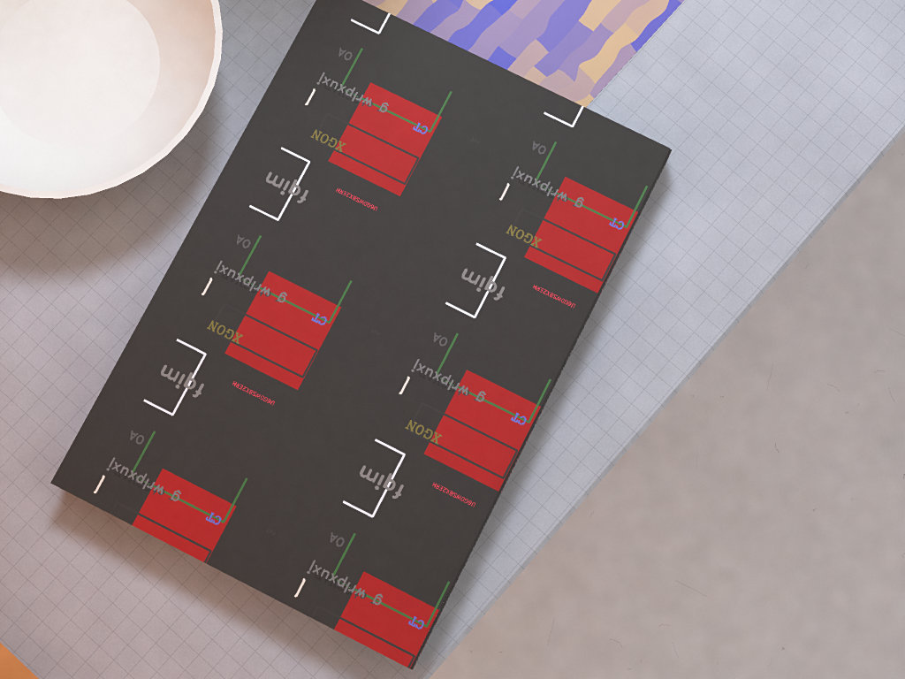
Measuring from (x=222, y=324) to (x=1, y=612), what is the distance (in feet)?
0.503

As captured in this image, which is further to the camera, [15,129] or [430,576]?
[15,129]

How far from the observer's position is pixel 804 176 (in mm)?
735

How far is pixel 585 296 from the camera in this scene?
707mm

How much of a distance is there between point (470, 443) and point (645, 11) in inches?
8.45

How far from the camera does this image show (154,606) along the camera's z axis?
0.701m

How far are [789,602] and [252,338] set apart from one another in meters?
1.016

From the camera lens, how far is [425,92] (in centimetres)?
72.3

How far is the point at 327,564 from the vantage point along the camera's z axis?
2.251 feet

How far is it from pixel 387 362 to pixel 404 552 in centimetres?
8.0

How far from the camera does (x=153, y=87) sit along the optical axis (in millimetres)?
738

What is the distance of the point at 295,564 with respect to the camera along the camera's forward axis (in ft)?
2.251

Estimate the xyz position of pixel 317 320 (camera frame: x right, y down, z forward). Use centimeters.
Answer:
(-5.7, -0.8, 70.5)

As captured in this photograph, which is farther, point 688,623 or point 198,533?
point 688,623

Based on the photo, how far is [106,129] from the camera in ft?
2.411

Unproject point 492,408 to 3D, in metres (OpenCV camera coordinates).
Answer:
(0.017, 0.029, 0.698)

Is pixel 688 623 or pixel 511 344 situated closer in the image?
pixel 511 344
